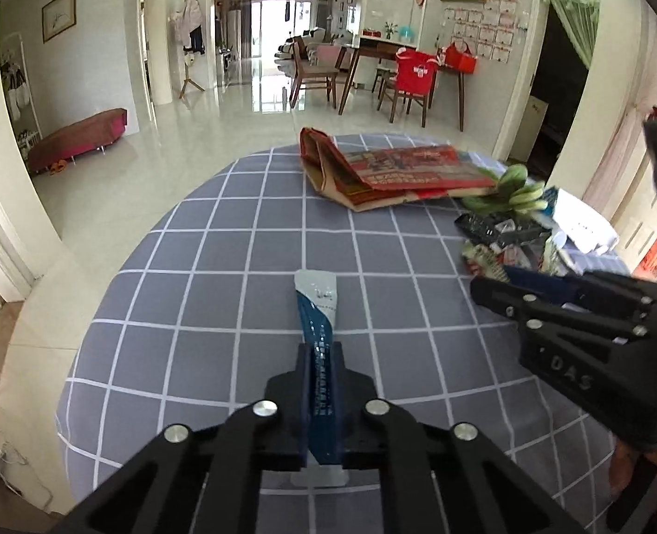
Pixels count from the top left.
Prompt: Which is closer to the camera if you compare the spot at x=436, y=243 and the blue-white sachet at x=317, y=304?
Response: It looks like the blue-white sachet at x=317, y=304 is nearer.

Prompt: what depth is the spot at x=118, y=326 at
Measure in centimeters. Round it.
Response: 12 centimeters from the camera.

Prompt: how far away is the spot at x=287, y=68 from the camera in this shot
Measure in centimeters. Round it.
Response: Estimated at 366 centimeters.

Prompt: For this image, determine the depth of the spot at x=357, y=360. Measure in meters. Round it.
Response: Approximately 0.13 meters.

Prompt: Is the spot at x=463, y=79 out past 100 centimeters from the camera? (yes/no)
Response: yes

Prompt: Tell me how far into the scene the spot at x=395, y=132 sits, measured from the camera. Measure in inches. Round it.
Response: That's 88 inches.

